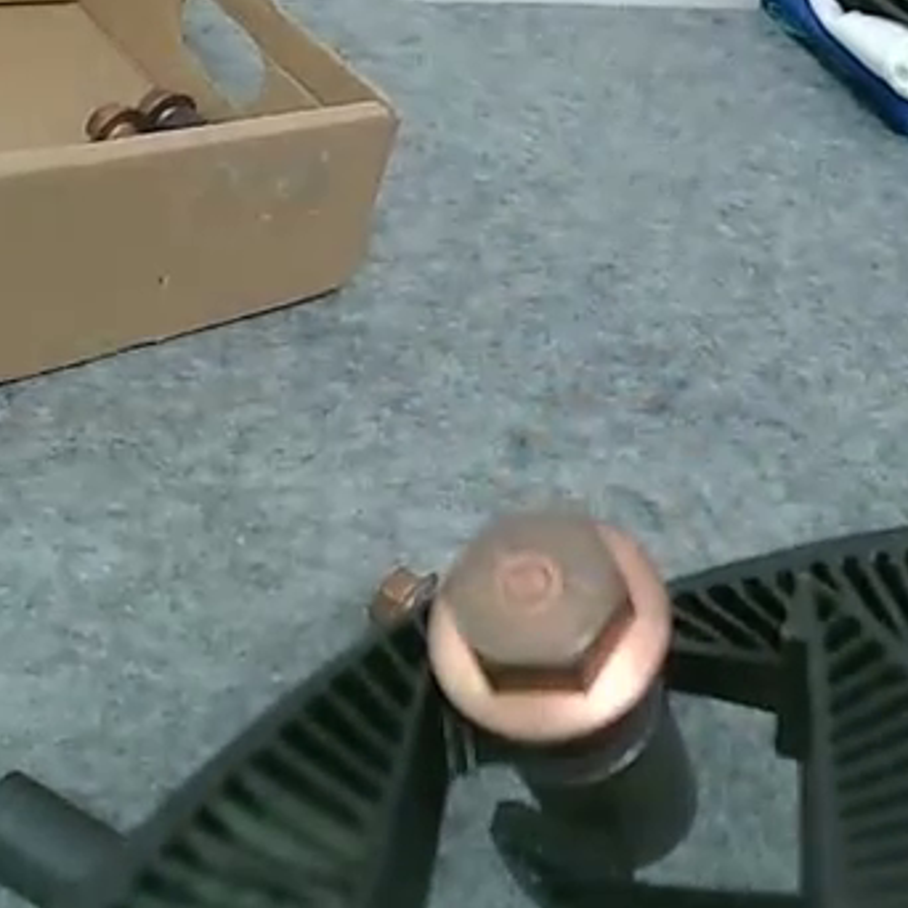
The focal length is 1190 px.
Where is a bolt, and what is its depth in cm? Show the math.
Position in the image: (540, 598)
Endpoints: (497, 520), (586, 686)
Size in pixels = √((586 − 497)² + (686 − 520)²) = 188 px
Physical size ≈ 1.8 cm
Distance = focal length × physical size / size in pixels = 1190 × 1.8 / 188 = 11.4 cm
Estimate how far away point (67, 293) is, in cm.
30.7
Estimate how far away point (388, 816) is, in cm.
8.9
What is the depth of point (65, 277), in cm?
30.2
